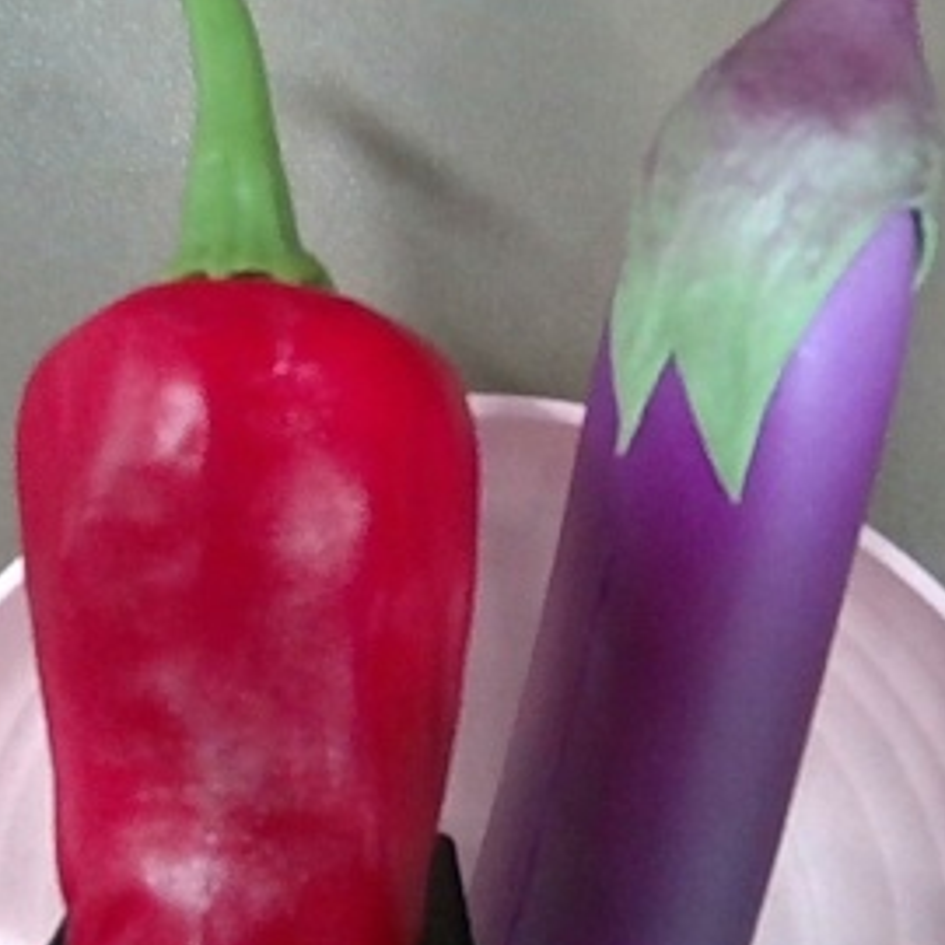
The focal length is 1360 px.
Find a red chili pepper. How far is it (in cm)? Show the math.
Pixel: (246, 453)
Opposite edges: (29, 595), (470, 595)
Span in pixels = 470 - 29 = 441 px
Real span ~ 3.6 cm
Distance = focal length * real span / span in pixels = 1360 * 3.6 / 441 = 11.1 cm
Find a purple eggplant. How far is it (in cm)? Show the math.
Pixel: (782, 218)
Opposite edges: (588, 393), (881, 462)
Span in pixels = sqrt((881 - 588)**2 + (462 - 393)**2) = 301 px
Real span ~ 3.5 cm
Distance = focal length * real span / span in pixels = 1360 * 3.5 / 301 = 15.8 cm
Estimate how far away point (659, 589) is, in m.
0.159
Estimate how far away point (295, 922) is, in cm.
11.0
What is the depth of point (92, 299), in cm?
22.4
